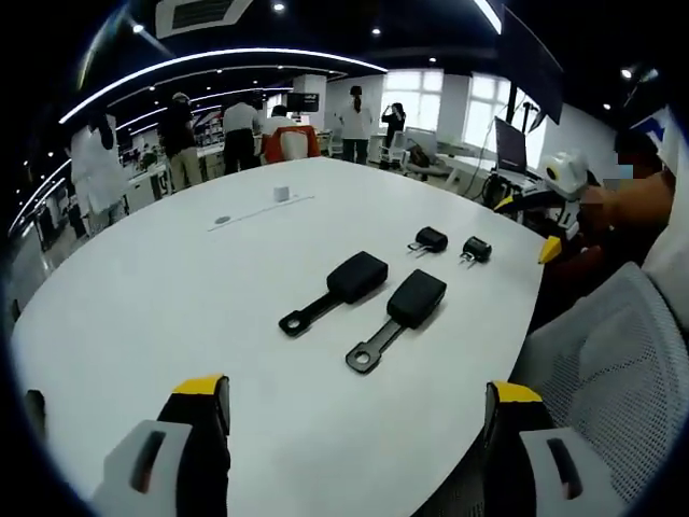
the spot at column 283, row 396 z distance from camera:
7.2 inches
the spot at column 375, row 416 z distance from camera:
6.9 inches
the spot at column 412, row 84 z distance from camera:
135.9 inches
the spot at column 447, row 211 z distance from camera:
23.9 inches
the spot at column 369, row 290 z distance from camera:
11.7 inches
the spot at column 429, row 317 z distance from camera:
10.9 inches
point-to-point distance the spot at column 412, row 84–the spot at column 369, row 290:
206.1 inches
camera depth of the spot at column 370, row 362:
8.5 inches
